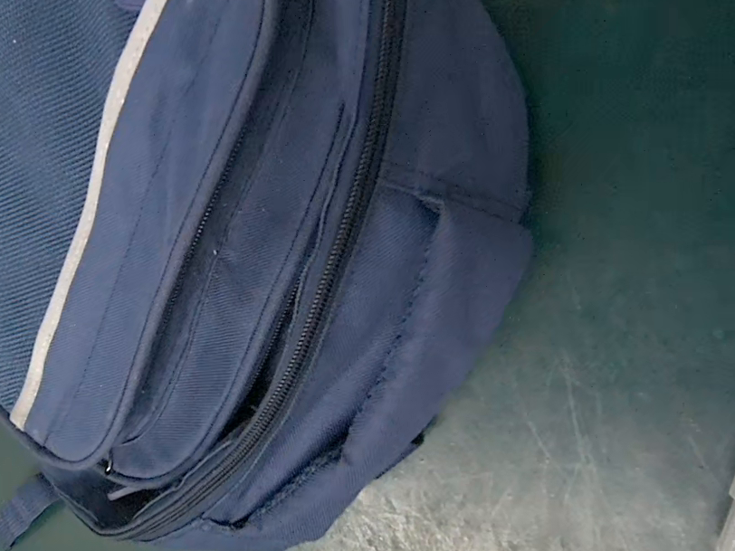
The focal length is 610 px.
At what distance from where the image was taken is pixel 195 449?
24.6 cm

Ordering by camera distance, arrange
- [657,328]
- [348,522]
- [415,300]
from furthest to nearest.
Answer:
[348,522], [657,328], [415,300]

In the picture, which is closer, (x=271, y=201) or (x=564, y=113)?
(x=271, y=201)

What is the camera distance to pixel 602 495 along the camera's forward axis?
0.818 feet

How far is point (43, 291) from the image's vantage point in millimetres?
255

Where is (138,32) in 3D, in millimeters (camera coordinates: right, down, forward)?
(-81, -81, 203)

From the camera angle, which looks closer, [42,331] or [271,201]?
[271,201]

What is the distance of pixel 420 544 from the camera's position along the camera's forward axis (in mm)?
279

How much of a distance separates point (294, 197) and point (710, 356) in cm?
14.8

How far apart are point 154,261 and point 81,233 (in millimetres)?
44

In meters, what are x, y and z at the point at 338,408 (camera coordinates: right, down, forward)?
(-0.012, 0.044, 0.220)

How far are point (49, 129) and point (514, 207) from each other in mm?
191

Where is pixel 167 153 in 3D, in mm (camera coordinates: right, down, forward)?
(-71, -41, 207)

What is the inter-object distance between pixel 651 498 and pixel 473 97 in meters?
0.147

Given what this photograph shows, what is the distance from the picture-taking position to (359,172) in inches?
7.56

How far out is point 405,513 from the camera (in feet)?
0.923

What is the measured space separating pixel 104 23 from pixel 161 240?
8.4 cm

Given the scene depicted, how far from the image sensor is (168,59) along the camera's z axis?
7.89 inches

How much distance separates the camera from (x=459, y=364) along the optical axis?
0.711ft

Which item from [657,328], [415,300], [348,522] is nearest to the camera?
[415,300]

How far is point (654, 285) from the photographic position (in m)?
0.240

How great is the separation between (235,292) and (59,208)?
9.6cm

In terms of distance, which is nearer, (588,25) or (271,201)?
(271,201)
